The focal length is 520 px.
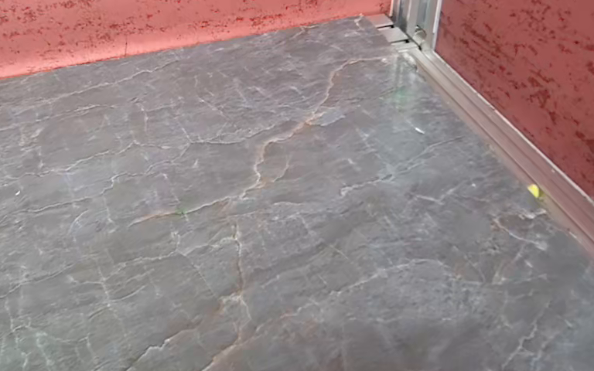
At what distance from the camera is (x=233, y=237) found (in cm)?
28.8

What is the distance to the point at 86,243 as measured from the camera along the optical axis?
0.282 meters

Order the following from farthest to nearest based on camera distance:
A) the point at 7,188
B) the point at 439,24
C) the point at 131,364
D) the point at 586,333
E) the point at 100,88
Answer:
the point at 439,24 → the point at 100,88 → the point at 7,188 → the point at 586,333 → the point at 131,364

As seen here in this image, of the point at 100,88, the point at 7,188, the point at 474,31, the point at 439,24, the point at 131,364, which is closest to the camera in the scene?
the point at 131,364

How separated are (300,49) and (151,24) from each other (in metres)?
0.140

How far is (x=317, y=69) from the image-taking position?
16.02 inches

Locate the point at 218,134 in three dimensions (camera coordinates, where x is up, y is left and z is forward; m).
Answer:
(0.034, 0.055, 0.351)

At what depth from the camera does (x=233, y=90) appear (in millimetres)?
387

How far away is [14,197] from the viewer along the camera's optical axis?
0.304m

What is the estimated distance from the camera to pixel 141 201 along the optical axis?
30.6cm

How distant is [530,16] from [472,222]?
181 millimetres

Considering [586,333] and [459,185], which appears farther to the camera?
[459,185]

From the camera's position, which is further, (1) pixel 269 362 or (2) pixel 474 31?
(2) pixel 474 31

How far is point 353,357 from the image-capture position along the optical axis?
0.244 meters

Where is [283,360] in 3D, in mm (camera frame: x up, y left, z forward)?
(-70, 8, 241)

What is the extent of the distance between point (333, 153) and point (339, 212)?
49mm

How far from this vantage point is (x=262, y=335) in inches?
9.81

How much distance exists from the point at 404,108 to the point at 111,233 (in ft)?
0.694

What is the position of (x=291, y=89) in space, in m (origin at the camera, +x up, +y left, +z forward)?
(0.069, 0.006, 0.389)

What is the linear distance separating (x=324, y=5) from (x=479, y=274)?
0.305 meters

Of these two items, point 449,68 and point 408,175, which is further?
point 449,68

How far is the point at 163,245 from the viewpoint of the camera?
283mm

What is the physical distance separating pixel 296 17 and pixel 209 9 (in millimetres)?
87
